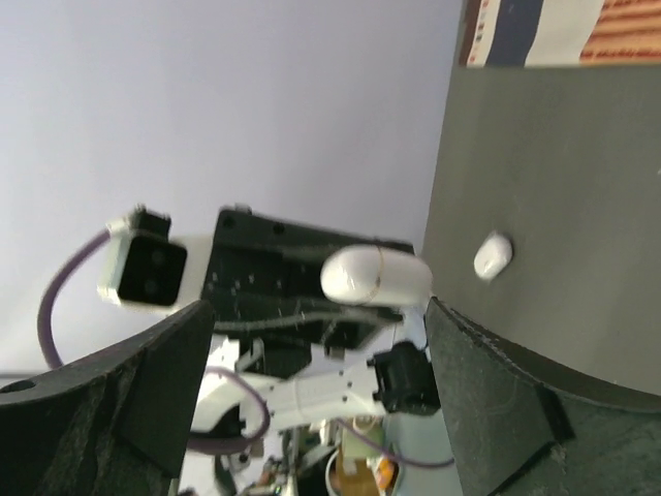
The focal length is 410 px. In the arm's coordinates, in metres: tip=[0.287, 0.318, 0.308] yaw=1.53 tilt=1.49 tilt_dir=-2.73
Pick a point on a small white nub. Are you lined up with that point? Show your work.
Small white nub: at (494, 253)
Spot straight below the gripper: right of the image
Error right in the image ≈ -0.292 m
Error up in the image ≈ 0.101 m
Image right, in the arm's axes = (cos(yaw), sin(yaw)) = (cos(1.53), sin(1.53)) = (0.041, 0.999)
Image up, in the arm's axes = (-sin(yaw), cos(yaw)) = (-0.999, 0.041)
Move = error right × image right + error up × image up = -0.292 × (0.041, 0.999) + 0.101 × (-0.999, 0.041) = (-0.113, -0.288) m
Goal = tip + move = (0.287, 0.318) + (-0.113, -0.288) = (0.174, 0.030) m
Length of the move = √((-0.113)² + (-0.288)²) = 0.309 m
Lined up (within 0.02 m)? 0.309 ≥ 0.02, so no
